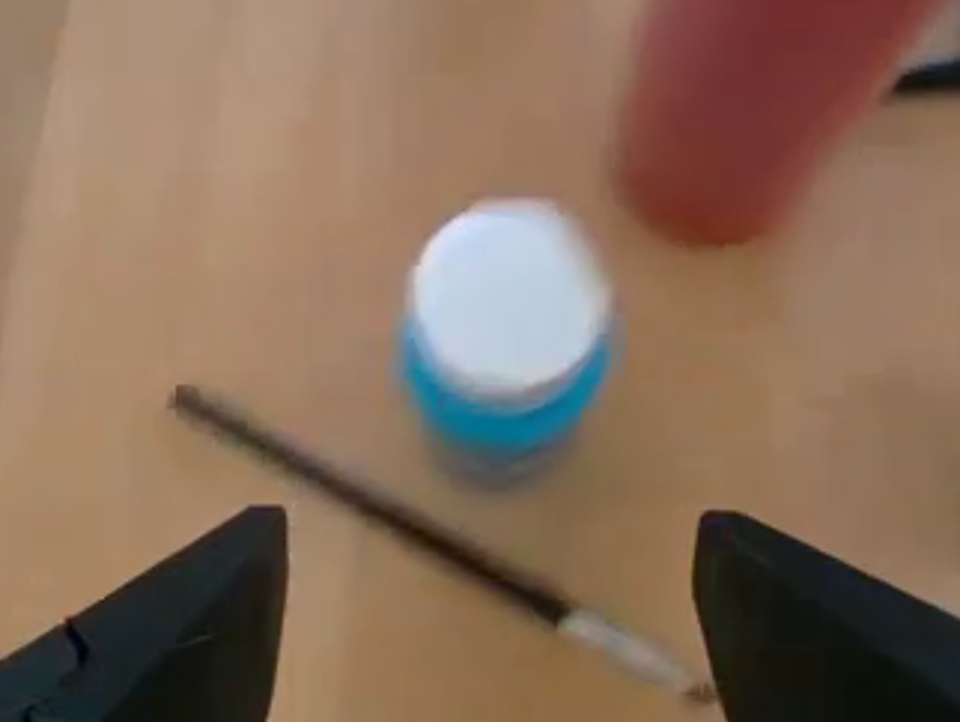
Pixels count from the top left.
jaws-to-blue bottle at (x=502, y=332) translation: 0.004 meters to the right, 0.017 meters up, 0.028 meters forward
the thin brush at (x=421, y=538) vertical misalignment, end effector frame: 0.055 meters down
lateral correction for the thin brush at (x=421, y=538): 0.005 meters to the left
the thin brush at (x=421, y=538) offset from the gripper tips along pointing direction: 0.101 meters
